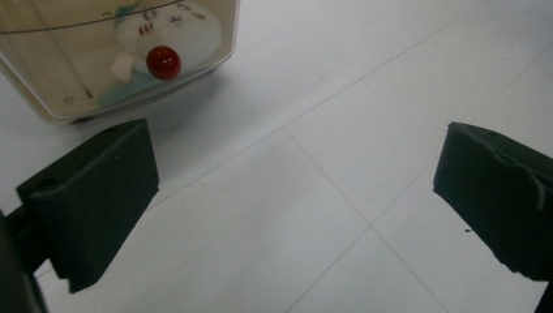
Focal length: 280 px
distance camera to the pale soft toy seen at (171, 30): 16 centimeters.
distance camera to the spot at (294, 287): 16 centimeters.
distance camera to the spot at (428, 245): 19 centimeters.
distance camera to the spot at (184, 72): 18 centimeters.
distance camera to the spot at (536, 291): 19 centimeters.
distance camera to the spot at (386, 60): 27 centimeters.
